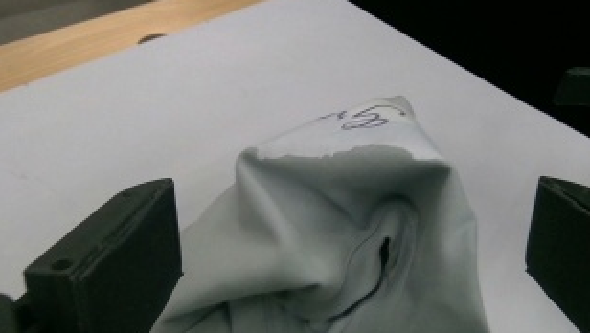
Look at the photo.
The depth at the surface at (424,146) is 15.3 cm.
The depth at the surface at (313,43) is 49.0 cm.
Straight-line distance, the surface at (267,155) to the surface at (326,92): 26.7 cm.
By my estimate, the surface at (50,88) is 36.6 cm from the camera.
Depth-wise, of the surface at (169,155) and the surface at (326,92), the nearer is the surface at (169,155).
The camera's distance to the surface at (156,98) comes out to 38.1 cm.
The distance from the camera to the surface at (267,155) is 17.6 cm.
